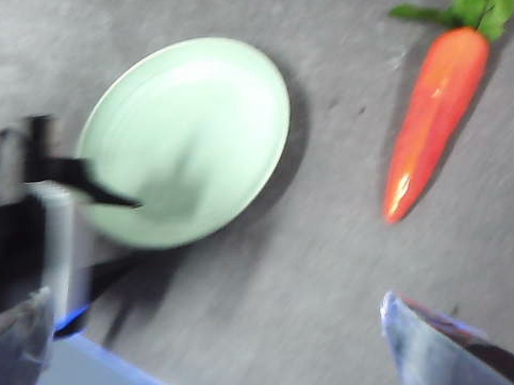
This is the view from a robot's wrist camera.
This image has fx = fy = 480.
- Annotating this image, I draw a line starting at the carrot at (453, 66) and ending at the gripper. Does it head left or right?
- left
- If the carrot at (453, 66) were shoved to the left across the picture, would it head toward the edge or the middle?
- the middle
